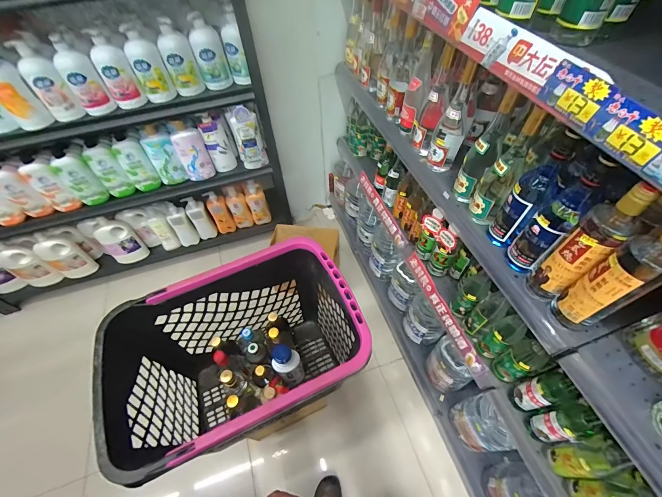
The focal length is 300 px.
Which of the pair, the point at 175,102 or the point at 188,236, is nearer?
the point at 175,102

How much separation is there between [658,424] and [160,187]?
5.056ft

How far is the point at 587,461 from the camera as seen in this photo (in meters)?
0.59

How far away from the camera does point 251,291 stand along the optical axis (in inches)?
34.55

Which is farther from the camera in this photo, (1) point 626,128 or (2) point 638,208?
(2) point 638,208

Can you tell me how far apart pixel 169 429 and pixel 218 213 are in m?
1.00

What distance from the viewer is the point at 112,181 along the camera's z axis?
3.901 ft

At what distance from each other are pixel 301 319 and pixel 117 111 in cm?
92.6

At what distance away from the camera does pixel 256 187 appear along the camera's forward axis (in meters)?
1.44

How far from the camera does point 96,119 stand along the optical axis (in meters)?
0.98

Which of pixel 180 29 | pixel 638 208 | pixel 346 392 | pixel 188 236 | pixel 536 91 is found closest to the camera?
pixel 638 208

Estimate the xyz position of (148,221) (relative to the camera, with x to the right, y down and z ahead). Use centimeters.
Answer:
(-90.0, -13.4, 148.1)

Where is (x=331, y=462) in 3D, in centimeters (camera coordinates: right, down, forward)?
(0.3, 83.8, 117.5)

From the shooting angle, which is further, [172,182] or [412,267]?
[172,182]

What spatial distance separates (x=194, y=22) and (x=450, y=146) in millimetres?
820

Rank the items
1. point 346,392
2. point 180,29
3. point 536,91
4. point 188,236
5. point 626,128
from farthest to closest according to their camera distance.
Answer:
point 188,236 → point 346,392 → point 180,29 → point 536,91 → point 626,128

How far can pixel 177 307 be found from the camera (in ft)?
2.59

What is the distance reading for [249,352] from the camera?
0.90 metres

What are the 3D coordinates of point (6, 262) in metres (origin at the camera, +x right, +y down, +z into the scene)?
(-1.411, 0.063, 1.306)

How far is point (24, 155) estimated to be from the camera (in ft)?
3.46

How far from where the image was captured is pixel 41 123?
93.9cm

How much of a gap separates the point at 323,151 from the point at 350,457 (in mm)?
1357

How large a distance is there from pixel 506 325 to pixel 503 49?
601 millimetres
